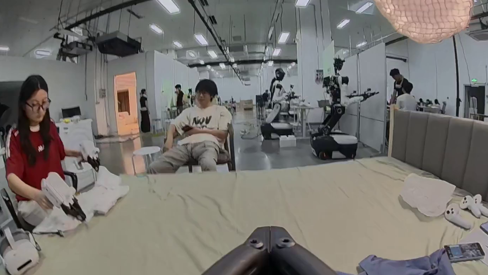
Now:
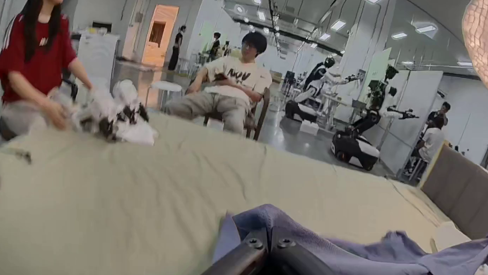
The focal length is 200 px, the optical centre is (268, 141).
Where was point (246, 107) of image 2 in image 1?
[216, 146]
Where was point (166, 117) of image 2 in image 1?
[154, 176]
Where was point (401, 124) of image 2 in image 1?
[367, 105]
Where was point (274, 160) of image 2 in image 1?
[244, 180]
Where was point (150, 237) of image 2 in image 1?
[159, 254]
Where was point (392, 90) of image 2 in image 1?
[344, 79]
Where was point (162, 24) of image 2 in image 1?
[126, 92]
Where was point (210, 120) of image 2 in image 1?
[191, 167]
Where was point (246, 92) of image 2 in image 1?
[213, 133]
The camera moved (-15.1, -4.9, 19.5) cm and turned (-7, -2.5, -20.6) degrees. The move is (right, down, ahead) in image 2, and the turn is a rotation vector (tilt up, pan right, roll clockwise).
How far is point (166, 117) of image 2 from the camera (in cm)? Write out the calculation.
Same point in image 1: (154, 176)
Lens distortion: too large to triangulate
Depth: about 95.2 cm
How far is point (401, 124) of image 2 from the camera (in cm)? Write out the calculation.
Same point in image 1: (367, 105)
Lens distortion: too large to triangulate
Depth: about 287.5 cm
